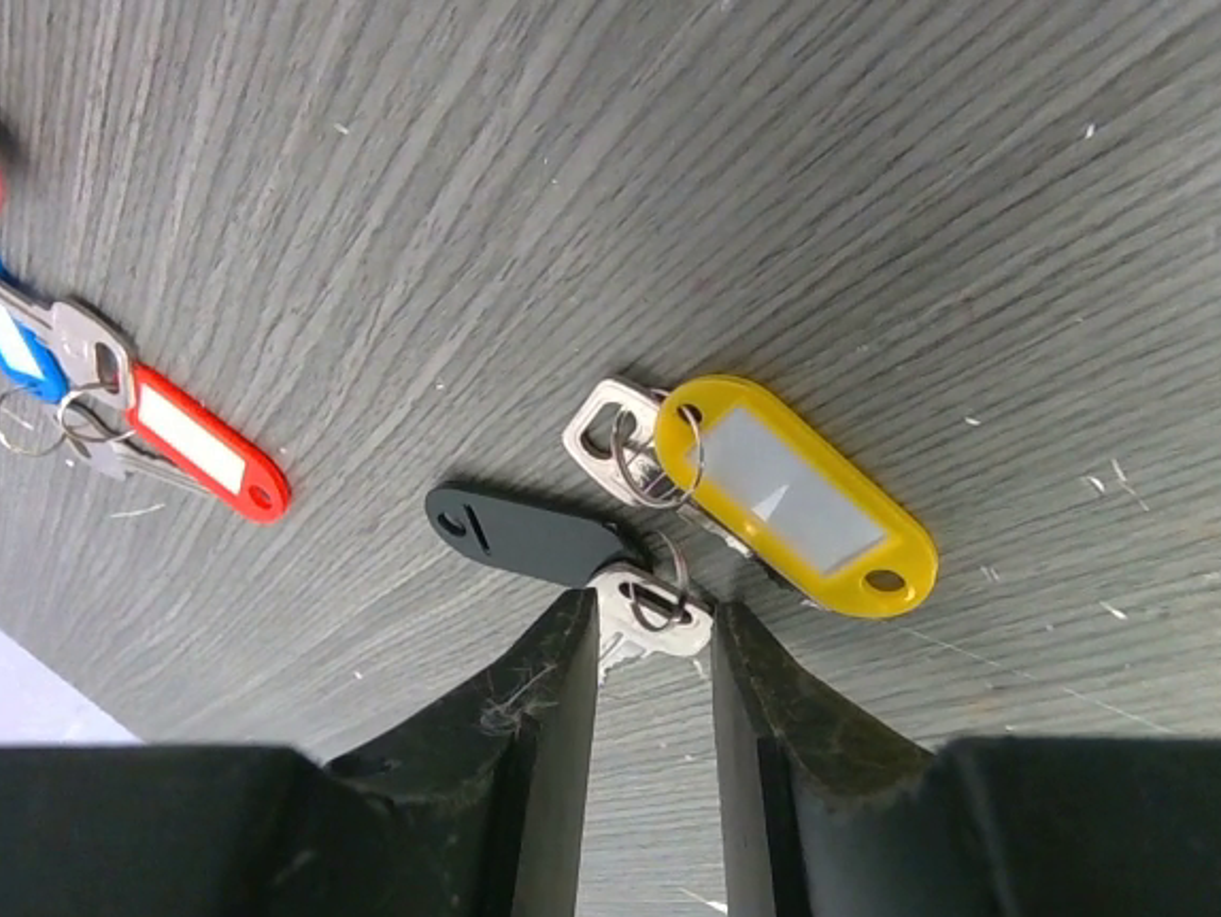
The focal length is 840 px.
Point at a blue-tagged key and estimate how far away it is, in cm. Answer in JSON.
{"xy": [24, 360], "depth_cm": 20.1}
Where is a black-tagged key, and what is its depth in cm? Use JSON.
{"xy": [498, 530], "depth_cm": 16.0}
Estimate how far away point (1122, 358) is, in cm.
9.1
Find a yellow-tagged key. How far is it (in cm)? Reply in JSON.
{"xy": [777, 484], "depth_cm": 11.9}
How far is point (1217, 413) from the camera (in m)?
0.090
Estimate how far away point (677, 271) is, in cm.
10.9
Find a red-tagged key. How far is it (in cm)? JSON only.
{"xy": [166, 415], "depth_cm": 18.7}
